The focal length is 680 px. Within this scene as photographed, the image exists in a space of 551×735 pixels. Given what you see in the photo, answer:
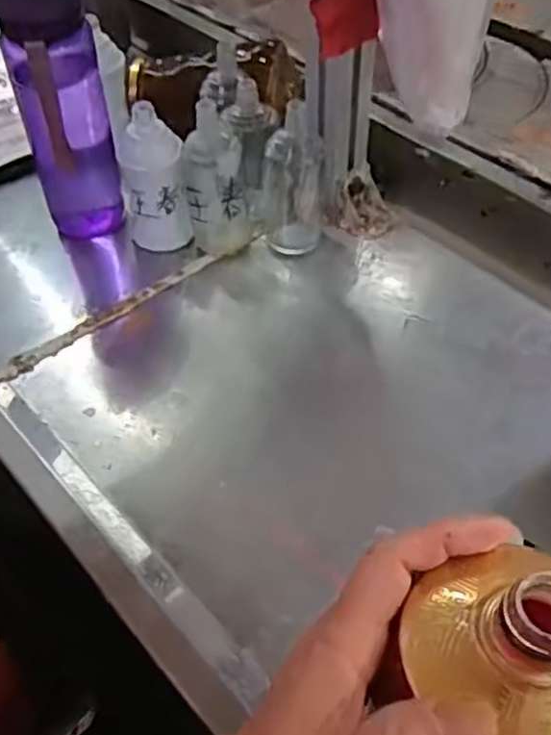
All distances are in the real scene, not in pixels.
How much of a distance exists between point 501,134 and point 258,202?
9.72 inches

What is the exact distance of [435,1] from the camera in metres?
0.45

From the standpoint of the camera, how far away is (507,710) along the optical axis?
20.0cm

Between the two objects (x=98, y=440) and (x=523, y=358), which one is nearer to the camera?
(x=98, y=440)

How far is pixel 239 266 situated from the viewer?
0.64 meters

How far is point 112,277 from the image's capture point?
66.4 cm

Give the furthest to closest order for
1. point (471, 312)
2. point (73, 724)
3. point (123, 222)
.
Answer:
point (123, 222) > point (471, 312) > point (73, 724)

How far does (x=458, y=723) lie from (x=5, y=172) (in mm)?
688

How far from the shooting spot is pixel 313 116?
23.86 inches

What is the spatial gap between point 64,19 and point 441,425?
1.320 ft

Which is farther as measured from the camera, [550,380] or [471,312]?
[471,312]

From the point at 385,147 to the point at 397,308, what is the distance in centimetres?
20.4

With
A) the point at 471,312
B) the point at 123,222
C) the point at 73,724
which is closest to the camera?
the point at 73,724

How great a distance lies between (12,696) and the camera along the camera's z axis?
0.47 metres

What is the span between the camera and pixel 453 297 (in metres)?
0.60

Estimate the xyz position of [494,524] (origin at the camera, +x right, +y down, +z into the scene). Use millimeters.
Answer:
(77, 56, 237)

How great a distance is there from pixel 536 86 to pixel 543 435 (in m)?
0.41

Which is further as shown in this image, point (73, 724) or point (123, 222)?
point (123, 222)

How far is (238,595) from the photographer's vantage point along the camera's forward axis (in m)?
0.42

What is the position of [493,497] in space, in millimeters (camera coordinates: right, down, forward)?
(146, 90, 457)

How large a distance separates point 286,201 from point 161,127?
0.399ft

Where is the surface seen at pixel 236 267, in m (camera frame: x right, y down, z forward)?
(-0.037, -0.086, 0.637)

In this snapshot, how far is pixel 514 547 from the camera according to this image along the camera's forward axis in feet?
0.79
